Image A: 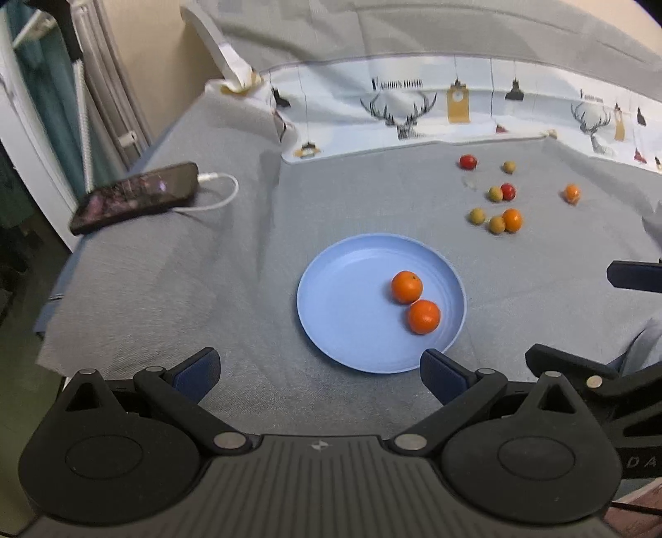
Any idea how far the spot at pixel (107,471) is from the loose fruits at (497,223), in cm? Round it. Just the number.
50
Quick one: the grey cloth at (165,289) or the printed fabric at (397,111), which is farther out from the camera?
printed fabric
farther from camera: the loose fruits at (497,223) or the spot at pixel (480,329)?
loose fruits at (497,223)
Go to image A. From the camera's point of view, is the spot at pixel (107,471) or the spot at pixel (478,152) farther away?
spot at pixel (478,152)
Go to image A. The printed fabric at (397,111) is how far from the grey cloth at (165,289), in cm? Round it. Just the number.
65
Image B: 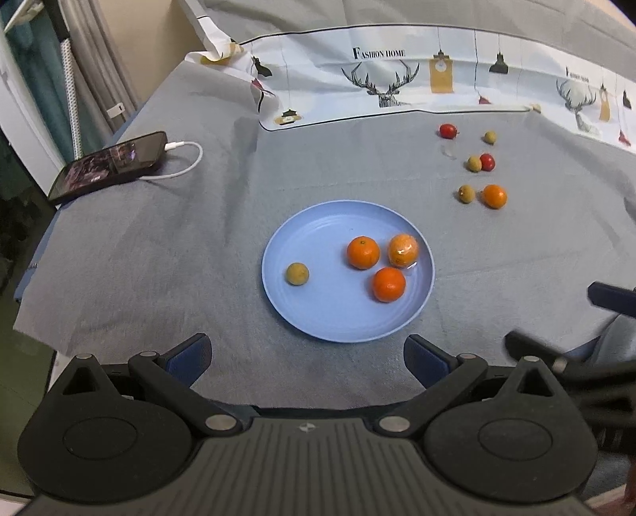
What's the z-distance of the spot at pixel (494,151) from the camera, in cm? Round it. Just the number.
46
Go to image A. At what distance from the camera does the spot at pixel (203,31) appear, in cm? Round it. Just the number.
46
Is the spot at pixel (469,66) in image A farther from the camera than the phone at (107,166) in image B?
Yes.
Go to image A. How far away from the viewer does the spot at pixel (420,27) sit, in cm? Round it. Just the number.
50
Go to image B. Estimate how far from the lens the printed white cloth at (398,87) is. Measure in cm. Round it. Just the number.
60
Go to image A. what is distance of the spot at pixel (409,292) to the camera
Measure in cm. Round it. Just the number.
34
